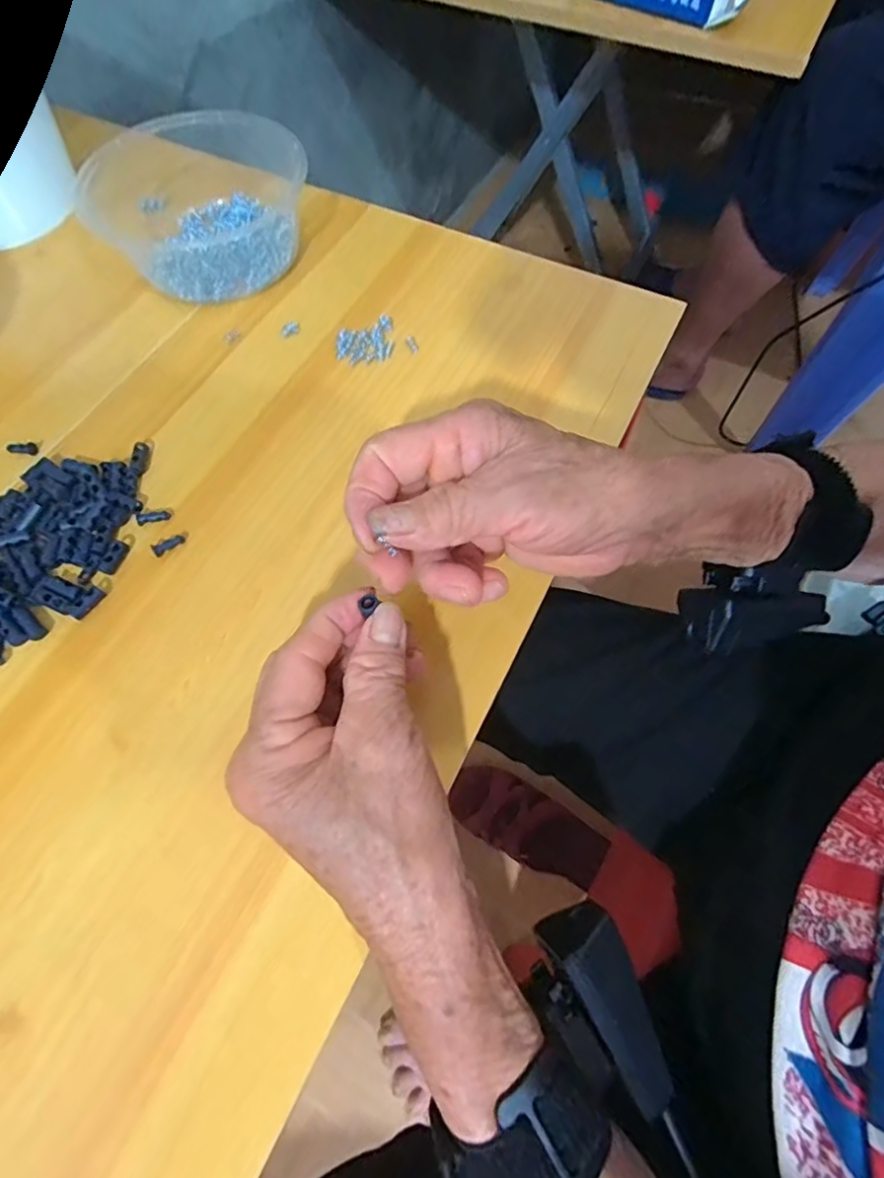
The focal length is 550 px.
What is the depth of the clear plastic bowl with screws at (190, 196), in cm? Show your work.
Endpoints: (74, 206), (299, 206)
Real size ~ 15.3 cm
Size in the image = 299 - 74 = 225 px
Depth = focal length * real size / size in the image = 550 * 15.3 / 225 = 37.4 cm
